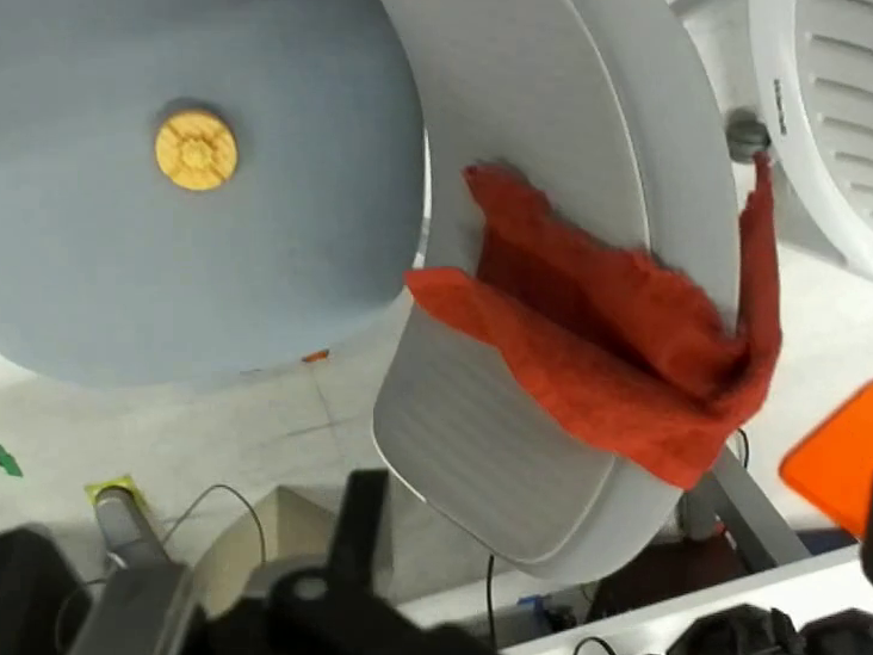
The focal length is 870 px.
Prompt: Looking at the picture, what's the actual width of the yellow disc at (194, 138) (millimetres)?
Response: Looks like 72 millimetres.

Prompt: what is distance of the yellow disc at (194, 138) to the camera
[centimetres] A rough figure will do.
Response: Approximately 80 centimetres.

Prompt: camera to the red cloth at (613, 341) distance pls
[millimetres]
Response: 553 millimetres from the camera.

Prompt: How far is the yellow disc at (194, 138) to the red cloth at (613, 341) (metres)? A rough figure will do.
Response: 0.47 metres

